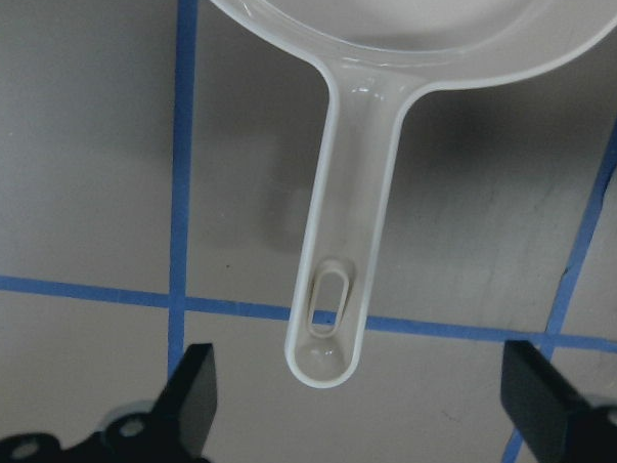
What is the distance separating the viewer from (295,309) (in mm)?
192

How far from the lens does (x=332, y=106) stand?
0.609 ft

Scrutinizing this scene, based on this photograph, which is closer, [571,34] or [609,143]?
[571,34]

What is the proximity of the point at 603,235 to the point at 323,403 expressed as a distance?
0.206m

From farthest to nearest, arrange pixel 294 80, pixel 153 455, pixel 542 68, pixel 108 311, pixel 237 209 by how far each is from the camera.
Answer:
pixel 108 311
pixel 237 209
pixel 294 80
pixel 542 68
pixel 153 455

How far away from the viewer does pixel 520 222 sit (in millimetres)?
278

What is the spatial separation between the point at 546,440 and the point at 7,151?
28.5cm

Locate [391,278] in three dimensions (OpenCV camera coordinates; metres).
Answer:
(0.051, 0.028, 0.291)

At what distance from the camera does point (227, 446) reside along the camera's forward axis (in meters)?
0.336

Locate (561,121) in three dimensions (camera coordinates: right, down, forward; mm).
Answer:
(139, -61, 258)

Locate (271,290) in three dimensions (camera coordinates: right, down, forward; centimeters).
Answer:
(-2.2, 3.6, 29.4)

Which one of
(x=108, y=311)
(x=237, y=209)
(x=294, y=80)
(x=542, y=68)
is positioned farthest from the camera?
(x=108, y=311)

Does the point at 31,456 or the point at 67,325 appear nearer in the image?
the point at 31,456

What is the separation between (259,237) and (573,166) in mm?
184

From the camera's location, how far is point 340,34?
0.242 metres

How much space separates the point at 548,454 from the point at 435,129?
18.5cm

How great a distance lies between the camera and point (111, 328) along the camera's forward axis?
0.994 feet

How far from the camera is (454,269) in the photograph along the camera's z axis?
289 millimetres

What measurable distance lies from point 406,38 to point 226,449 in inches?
11.38

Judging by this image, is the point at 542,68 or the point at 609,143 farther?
the point at 609,143

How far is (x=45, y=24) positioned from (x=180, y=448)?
23.8cm

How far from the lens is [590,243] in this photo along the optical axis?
0.928 ft

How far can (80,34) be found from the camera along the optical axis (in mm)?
245
